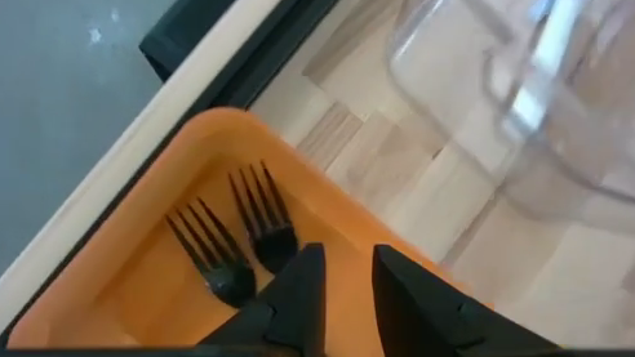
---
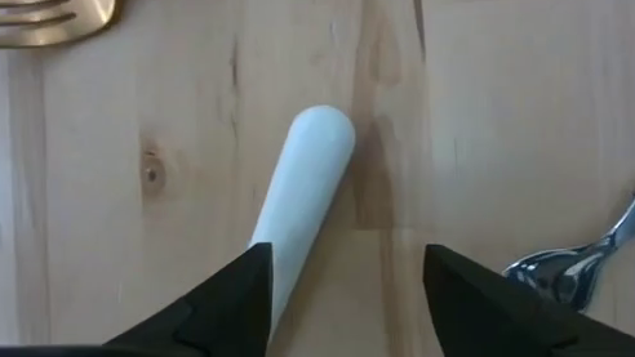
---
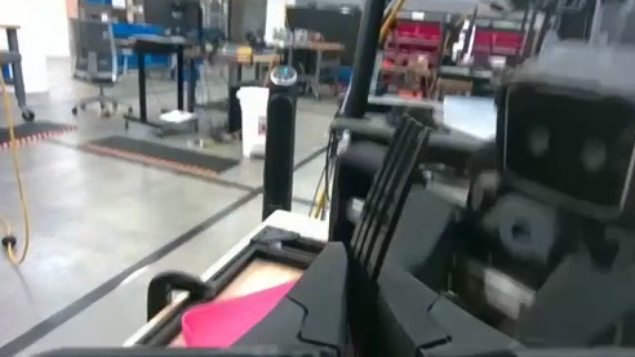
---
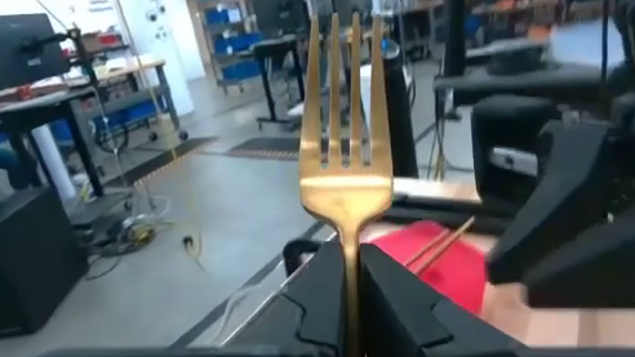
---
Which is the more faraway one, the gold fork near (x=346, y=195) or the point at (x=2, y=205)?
point at (x=2, y=205)

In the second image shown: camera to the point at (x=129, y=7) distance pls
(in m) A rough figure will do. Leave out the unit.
0.13

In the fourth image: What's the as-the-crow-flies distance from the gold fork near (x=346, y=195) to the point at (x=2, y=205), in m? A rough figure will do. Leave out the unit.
2.65

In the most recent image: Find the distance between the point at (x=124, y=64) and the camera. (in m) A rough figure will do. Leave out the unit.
4.34

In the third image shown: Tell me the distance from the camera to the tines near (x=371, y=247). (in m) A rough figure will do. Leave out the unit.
0.09

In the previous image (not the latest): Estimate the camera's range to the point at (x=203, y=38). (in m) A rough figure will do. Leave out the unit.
4.33

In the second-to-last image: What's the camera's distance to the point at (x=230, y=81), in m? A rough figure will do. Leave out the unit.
4.63

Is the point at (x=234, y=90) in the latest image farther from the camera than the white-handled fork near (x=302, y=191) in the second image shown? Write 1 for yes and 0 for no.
1

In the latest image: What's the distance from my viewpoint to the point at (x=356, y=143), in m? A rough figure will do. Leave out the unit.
0.12

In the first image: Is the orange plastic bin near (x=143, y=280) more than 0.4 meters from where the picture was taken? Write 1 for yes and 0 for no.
0

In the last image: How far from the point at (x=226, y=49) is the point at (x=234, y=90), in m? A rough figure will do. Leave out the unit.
0.71

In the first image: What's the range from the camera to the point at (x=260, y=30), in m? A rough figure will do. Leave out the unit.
0.21

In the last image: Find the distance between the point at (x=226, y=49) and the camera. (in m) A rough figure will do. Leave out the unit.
5.77

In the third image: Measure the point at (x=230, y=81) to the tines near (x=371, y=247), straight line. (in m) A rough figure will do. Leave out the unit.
4.77

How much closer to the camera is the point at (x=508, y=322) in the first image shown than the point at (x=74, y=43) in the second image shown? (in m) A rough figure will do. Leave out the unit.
0.07

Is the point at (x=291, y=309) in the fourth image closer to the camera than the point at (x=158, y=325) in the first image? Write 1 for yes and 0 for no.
1

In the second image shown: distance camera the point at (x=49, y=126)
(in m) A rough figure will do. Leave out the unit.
0.13

